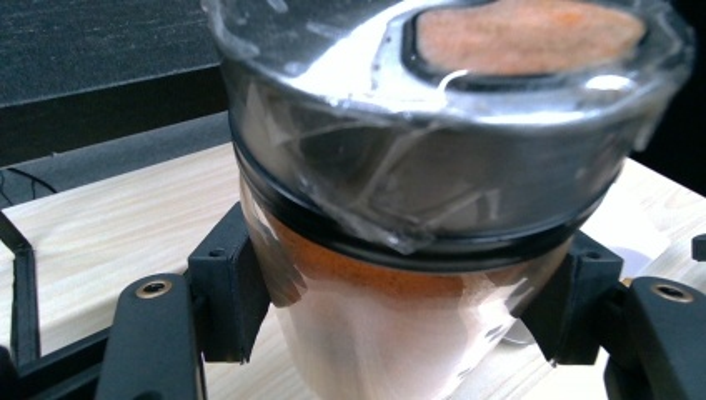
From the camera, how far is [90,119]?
3.49 inches

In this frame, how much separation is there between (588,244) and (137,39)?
0.441 feet

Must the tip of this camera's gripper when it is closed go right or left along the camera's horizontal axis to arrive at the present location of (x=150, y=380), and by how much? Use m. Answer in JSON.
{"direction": "left", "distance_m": 0.037}

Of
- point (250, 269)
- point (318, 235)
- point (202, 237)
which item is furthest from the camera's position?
point (202, 237)

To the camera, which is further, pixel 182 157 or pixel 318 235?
pixel 182 157

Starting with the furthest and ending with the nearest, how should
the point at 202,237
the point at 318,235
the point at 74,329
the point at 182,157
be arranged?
the point at 182,157
the point at 202,237
the point at 74,329
the point at 318,235

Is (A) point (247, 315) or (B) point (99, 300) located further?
(B) point (99, 300)

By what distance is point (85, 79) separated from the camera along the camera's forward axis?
8.9 cm

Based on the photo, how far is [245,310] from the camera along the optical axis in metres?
0.08

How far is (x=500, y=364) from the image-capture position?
26.9 cm

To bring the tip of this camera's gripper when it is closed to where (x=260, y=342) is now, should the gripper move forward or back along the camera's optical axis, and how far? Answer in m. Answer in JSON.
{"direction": "forward", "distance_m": 0.158}

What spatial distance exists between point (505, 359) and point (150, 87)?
28.7 cm

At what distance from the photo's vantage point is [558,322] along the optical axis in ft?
0.25

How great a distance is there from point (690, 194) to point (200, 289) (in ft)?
1.82

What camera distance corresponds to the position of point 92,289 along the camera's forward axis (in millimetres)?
296

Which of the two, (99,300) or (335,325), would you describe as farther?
(99,300)

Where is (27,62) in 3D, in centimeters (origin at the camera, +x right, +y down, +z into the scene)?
(-8.6, -3.6, 9.4)

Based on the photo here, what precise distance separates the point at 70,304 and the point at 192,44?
0.28 m

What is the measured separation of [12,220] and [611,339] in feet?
1.52

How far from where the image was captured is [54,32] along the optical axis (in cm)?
11.0

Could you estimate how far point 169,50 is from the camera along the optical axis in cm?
10.4

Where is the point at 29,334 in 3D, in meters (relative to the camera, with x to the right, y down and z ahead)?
(-0.239, 0.098, 0.265)

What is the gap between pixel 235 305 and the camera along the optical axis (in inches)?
2.88

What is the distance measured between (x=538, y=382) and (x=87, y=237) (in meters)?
0.40

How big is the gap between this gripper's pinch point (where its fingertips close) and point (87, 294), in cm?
29.7

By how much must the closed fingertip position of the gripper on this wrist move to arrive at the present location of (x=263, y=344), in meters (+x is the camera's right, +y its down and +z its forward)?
(-0.077, 0.101, 0.158)

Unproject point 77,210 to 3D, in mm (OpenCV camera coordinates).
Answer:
(-274, 10, 356)
